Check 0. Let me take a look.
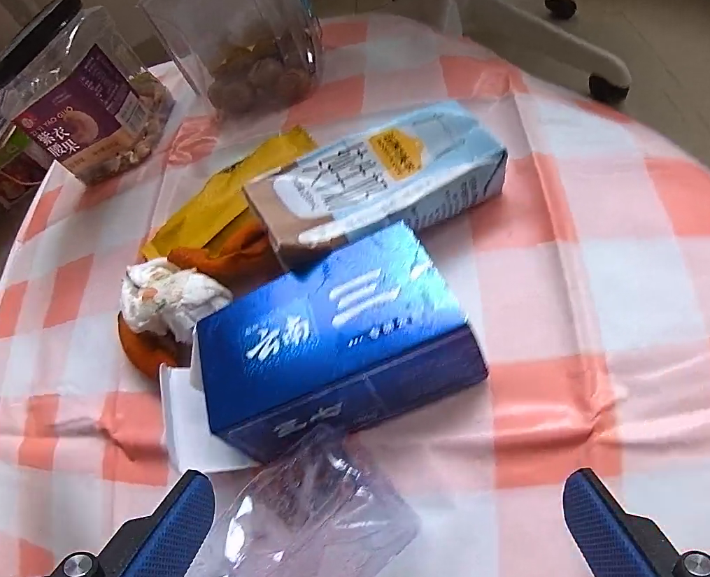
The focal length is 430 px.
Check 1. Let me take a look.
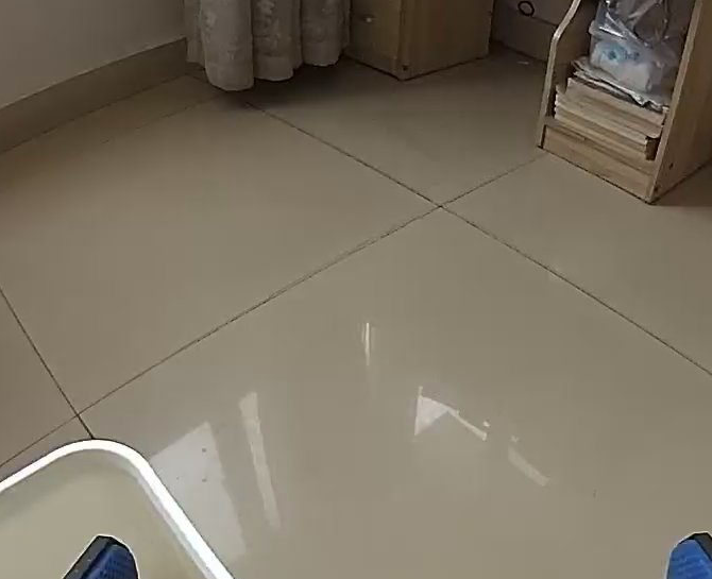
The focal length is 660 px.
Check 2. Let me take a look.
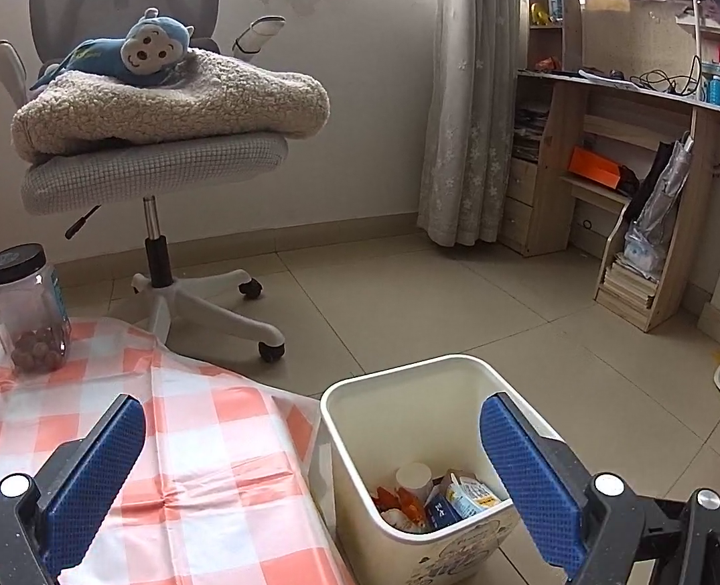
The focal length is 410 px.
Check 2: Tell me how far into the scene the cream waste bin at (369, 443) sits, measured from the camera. 52.1 centimeters
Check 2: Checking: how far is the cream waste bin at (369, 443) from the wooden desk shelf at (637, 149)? 149.5 centimeters
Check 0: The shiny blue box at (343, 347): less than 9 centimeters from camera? no
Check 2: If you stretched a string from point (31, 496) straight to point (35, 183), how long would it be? 59.0 centimeters
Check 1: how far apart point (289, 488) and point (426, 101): 89.5 centimeters
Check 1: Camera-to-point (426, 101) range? 127.7 centimeters
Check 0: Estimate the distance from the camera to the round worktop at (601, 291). 17.6 centimeters
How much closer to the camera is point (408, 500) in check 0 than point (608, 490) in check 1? 44.5 centimeters
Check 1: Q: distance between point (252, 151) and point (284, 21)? 27.8 centimeters
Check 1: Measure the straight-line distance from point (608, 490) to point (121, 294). 64.8 centimeters
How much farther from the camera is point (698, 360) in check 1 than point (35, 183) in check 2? 29.5 centimeters
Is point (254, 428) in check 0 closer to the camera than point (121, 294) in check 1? yes
